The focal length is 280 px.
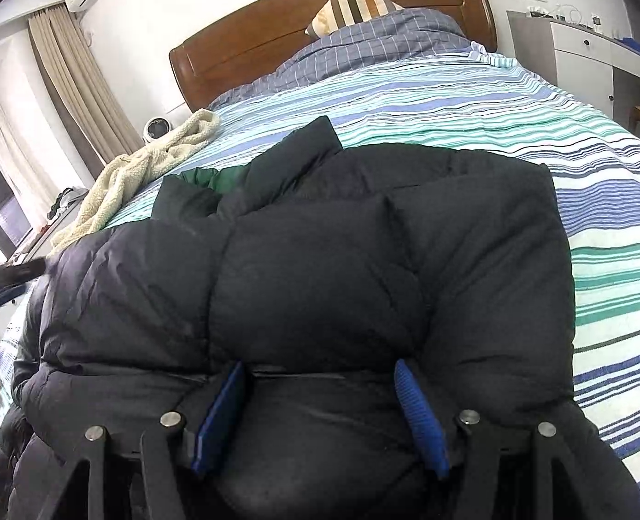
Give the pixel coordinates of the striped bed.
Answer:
[623,253]

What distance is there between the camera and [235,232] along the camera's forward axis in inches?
6.07

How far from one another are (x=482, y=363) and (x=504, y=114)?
34.5 centimetres

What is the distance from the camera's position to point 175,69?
1.339 meters

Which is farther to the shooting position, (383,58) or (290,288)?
(383,58)

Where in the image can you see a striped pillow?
[351,6]

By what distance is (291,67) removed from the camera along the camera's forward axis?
1135mm

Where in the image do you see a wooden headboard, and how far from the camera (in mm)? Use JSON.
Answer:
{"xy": [241, 55], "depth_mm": 1245}

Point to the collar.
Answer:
[206,177]

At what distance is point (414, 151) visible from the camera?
0.192m

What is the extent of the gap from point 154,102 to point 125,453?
234.6cm

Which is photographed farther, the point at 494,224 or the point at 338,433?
the point at 494,224

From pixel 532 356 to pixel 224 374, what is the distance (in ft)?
0.390

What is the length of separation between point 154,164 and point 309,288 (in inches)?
29.06

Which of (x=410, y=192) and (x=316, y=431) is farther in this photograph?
(x=410, y=192)

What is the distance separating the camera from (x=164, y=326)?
0.125 metres

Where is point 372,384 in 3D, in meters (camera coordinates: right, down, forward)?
(0.023, 0.053, 0.111)

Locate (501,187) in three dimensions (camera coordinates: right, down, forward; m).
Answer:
(0.096, -0.041, 0.125)

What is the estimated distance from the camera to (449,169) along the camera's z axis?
16.7 cm

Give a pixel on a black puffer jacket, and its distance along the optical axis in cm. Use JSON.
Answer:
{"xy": [324, 267], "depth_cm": 12.6}

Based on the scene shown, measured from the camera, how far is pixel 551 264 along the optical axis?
96 mm

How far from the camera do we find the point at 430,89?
0.460 meters
